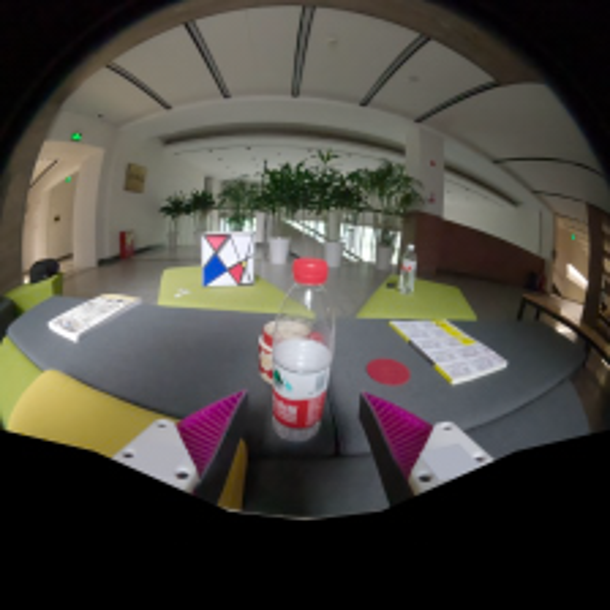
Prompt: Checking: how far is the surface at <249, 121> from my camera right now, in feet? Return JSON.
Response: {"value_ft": 13}

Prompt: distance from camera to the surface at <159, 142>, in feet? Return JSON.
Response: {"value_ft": 14}

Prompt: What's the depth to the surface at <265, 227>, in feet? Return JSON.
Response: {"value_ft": 15}

